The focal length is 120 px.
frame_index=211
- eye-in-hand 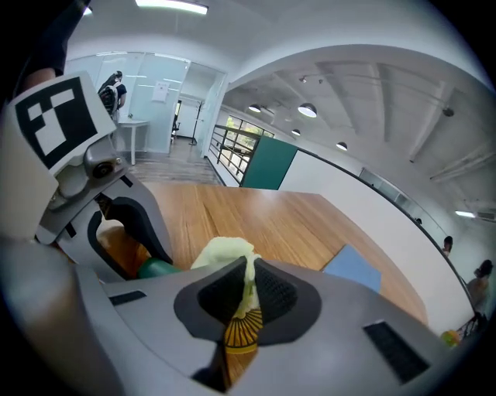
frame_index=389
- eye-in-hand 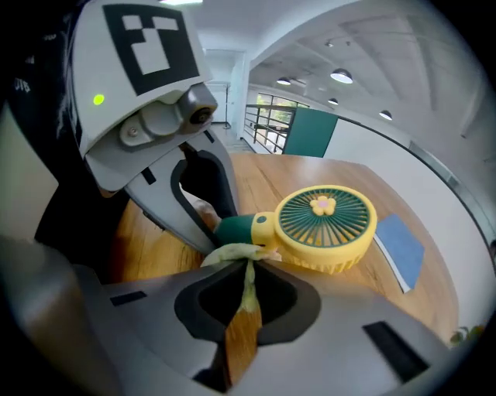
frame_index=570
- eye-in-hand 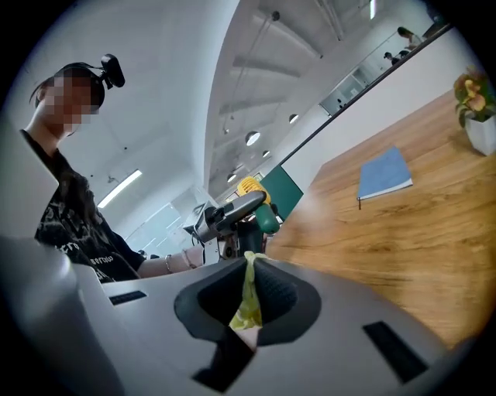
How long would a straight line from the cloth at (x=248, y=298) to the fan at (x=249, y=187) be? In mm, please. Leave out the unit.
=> 180
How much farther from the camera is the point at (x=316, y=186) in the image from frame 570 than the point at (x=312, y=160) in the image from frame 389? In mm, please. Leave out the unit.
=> 180
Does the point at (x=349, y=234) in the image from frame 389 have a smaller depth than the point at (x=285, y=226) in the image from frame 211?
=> Yes
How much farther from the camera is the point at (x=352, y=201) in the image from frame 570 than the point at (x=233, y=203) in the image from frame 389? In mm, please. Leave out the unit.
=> 135
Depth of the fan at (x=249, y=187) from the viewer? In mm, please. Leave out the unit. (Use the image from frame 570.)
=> 227
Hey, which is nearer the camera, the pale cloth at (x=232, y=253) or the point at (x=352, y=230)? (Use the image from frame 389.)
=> point at (x=352, y=230)
